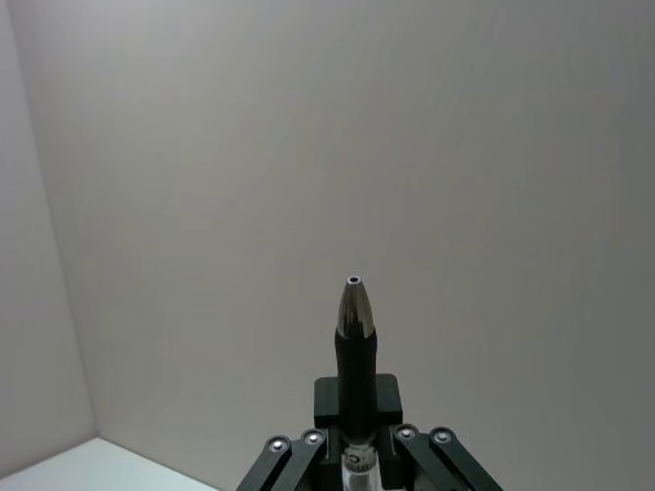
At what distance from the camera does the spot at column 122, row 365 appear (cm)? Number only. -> 74
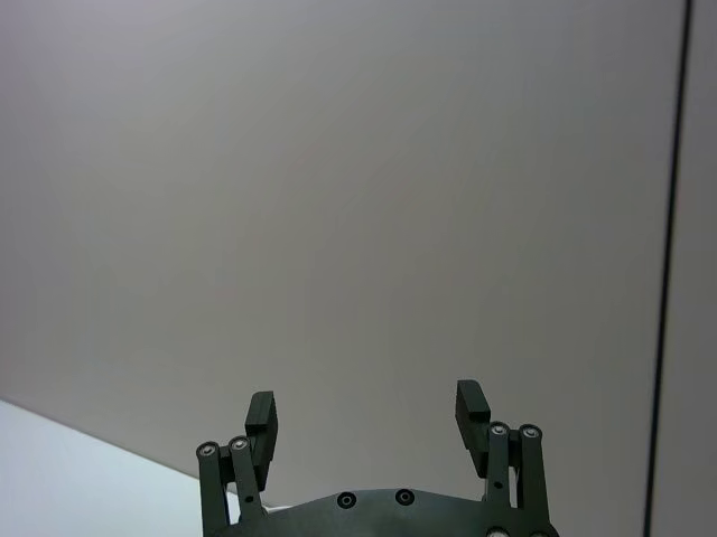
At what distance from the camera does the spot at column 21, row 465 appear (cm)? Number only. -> 53
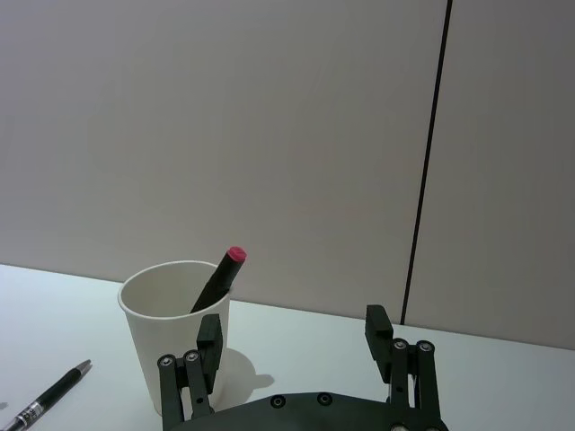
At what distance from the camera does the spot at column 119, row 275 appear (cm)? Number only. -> 49
